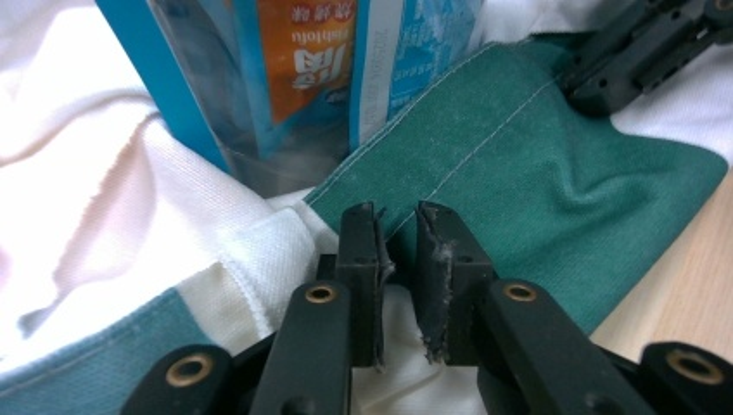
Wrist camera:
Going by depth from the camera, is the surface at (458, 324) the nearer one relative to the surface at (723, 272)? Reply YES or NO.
YES
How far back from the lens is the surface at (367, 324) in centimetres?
roughly 7.8 cm
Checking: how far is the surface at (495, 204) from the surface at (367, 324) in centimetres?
roughly 8.1 cm
